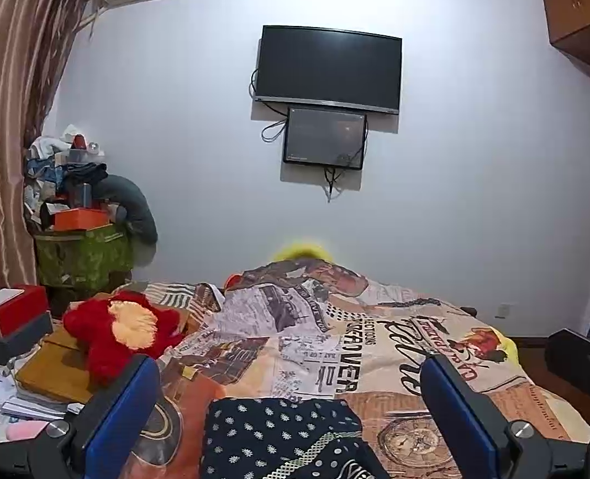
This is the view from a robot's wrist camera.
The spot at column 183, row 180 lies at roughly 1789 millimeters from the camera.
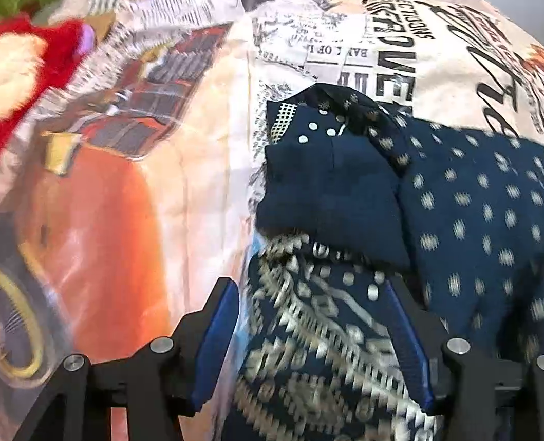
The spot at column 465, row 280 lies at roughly 180 millimeters from the camera.
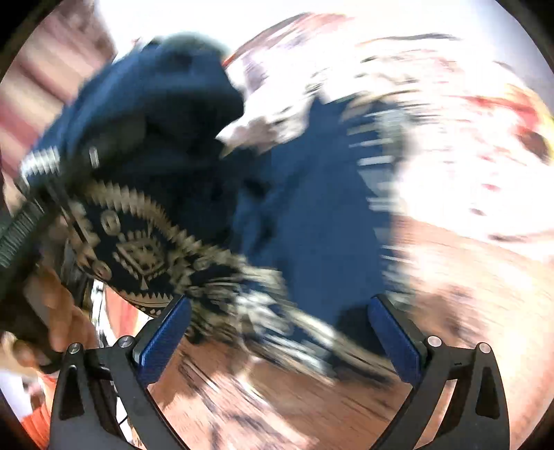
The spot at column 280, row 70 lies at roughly 358 millimeters from the camera.
